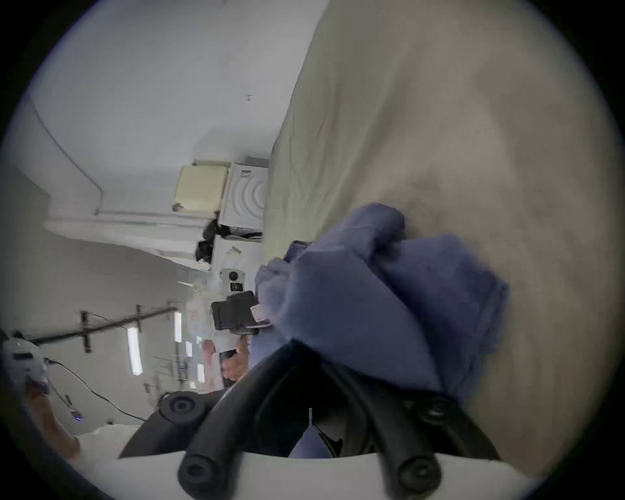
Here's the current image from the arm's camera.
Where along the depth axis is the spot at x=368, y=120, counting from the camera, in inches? 4.1
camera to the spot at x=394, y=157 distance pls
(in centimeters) 8.4
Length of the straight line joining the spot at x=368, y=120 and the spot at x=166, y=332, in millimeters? 3311
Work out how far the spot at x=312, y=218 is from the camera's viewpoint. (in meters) 0.206
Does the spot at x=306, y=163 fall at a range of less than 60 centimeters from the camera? yes
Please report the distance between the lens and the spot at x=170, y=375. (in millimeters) 1893
